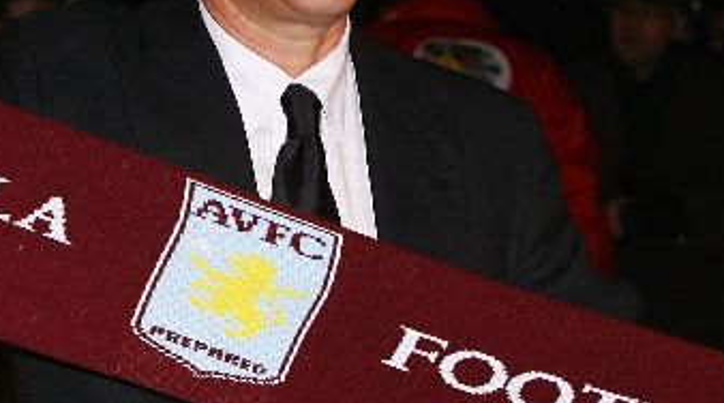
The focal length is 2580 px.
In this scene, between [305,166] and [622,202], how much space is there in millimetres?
4654

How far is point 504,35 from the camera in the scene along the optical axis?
726 cm

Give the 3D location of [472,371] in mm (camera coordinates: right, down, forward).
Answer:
(158, 244, 3711)

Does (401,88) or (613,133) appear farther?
(613,133)

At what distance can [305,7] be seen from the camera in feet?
11.9

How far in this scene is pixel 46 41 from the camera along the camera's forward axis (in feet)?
12.2

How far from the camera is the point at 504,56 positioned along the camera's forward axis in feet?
23.2

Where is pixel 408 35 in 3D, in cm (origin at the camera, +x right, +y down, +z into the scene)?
(13, -47, 729)

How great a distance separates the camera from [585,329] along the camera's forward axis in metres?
3.73

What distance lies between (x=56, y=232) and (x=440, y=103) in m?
0.65

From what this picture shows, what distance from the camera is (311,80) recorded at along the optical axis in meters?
3.77

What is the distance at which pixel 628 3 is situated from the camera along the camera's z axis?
8694 millimetres

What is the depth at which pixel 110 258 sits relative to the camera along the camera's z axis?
3.56m

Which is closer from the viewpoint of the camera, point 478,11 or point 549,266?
point 549,266

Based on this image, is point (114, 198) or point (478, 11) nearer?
point (114, 198)

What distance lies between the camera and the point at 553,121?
7080 mm

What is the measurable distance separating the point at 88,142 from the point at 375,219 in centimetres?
46

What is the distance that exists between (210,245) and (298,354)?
208 mm

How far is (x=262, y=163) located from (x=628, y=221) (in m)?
4.63

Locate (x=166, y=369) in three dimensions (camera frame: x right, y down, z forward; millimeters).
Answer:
(-268, 230, 3519)

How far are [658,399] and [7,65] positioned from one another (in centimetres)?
106
